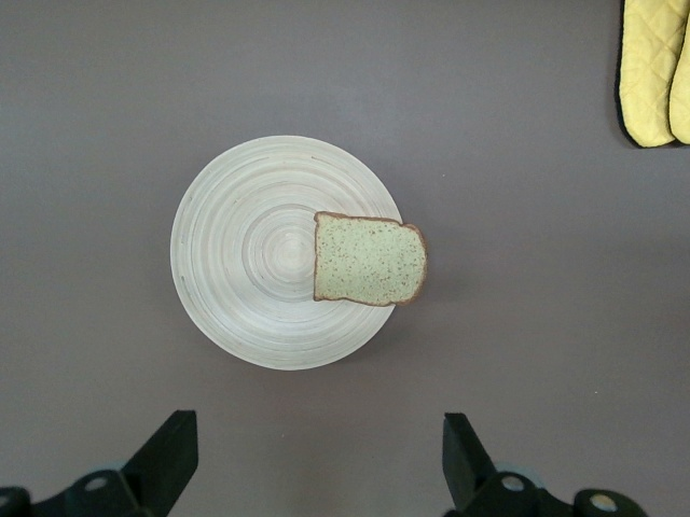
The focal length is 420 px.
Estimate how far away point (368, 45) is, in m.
0.514
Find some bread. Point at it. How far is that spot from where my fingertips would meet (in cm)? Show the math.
Where the fingertips would meet: at (322, 421), depth: about 16.4 cm
Bread: at (370, 257), depth: about 51.6 cm
Forward = object depth - fingertip depth = 51.6 - 16.4 = 35.2 cm
Right of the fingertips: about 3.7 cm
Down from the fingertips: about -6.9 cm
Straight-line distance = sqrt(forward^2 + right^2 + down^2) = sqrt(35.2^2 + 3.7^2 + (-6.9)^2) = 36.1 cm
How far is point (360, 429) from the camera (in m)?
0.607
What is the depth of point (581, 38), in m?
0.513
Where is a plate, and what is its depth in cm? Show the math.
Location: (243, 228)
Edge pixels: (275, 367), (292, 136)
Size in the image = sqrt((292 - 275)^2 + (367 - 136)^2) = 232 px
True size: about 29.6 cm
Distance from the camera = focal length * true size / size in the image = 420 * 29.6 / 232 = 53.6 cm
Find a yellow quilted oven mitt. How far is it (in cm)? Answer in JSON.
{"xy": [652, 22], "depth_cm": 49.7}
